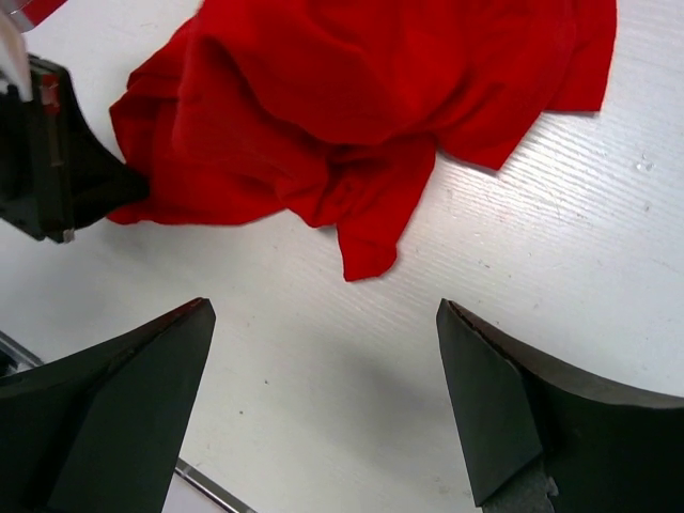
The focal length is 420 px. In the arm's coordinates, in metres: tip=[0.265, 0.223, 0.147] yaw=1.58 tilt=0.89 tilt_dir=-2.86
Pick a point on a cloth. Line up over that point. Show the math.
Cloth: at (312, 107)
Going straight down, the gripper lands at: (398, 280)
Gap right in the picture ~ -0.010 m
Gap up in the picture ~ 0.076 m
Picture right, in the arm's axes = (cos(yaw), sin(yaw)) = (cos(1.58), sin(1.58)) = (-0.009, 1.000)
Picture up, in the arm's axes = (-sin(yaw), cos(yaw)) = (-1.000, -0.009)
Move = gap right * picture right + gap up * picture up = -0.010 * (-0.009, 1.000) + 0.076 * (-1.000, -0.009) = (-0.076, -0.011) m
Goal = tip + move = (0.265, 0.223) + (-0.076, -0.011) = (0.189, 0.212) m
Distance to move = sqrt((-0.076)**2 + (-0.011)**2) = 0.077 m
Lined up to begin with (within 0.02 m)? 0.077 >= 0.02, so no
